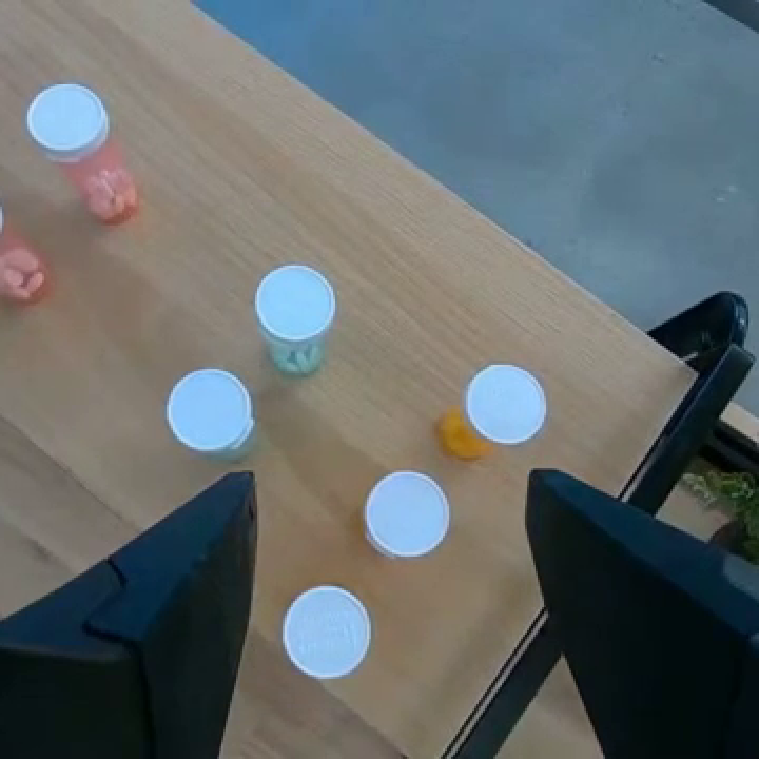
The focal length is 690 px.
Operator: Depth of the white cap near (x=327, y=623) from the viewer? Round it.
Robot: Approximately 20 cm.
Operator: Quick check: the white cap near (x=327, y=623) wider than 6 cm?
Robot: Nope.
